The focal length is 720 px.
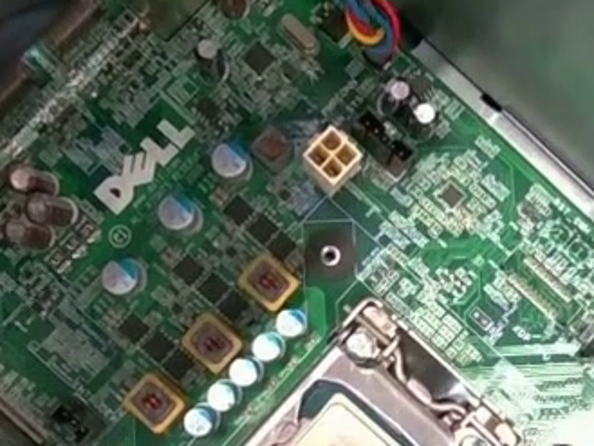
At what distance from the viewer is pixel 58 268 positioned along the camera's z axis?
0.17 meters

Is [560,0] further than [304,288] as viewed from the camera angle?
No

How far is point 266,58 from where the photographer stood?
178 millimetres

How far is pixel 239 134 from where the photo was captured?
0.18 metres

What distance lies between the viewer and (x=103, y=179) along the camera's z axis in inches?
6.85

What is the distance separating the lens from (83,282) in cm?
17.0

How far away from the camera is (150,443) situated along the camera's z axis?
6.43 inches

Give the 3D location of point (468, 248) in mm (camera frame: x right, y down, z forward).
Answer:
(42, 6, 171)

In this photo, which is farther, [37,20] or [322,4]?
[322,4]

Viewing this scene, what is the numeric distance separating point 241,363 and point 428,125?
0.226 feet

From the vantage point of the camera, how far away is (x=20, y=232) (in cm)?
16.0

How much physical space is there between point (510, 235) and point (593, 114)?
3.4cm

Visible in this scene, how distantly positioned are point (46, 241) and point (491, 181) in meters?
0.11

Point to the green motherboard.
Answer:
[143, 268]

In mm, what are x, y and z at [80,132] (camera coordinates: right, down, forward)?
(-51, -21, 176)

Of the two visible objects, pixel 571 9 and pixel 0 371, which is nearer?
pixel 571 9

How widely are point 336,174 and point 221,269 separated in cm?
3.5

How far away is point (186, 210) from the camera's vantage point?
16.4 cm
